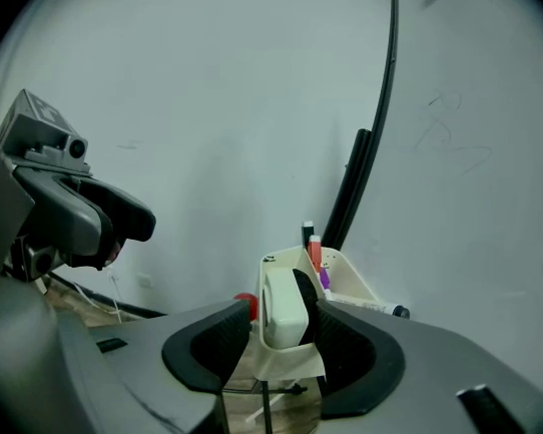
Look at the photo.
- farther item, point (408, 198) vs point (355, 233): Point (355, 233)
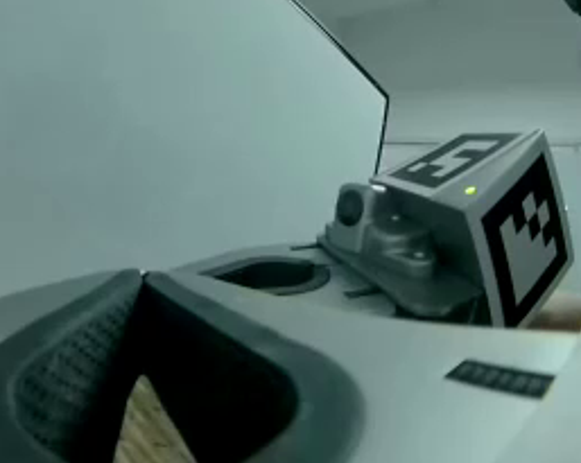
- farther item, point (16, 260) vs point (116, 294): Point (16, 260)
